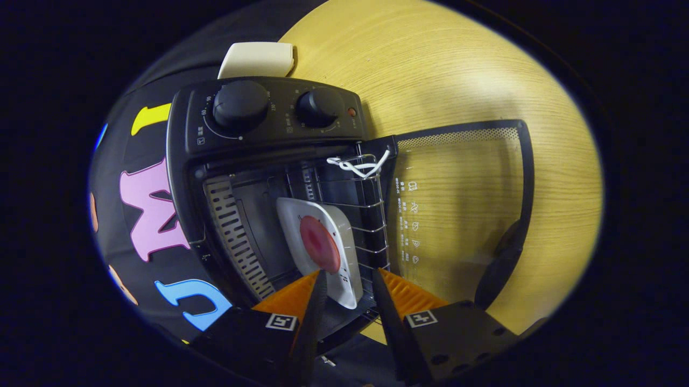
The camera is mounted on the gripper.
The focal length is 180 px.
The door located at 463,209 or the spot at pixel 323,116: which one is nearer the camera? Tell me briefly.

The spot at pixel 323,116 is nearer.

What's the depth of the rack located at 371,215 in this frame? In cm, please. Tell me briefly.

Somewhere near 16.8 cm.

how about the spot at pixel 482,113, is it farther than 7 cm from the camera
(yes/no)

yes

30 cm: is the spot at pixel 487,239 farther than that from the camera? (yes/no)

no

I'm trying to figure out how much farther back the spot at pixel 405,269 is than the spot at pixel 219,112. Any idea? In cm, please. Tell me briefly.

14.7 cm behind.

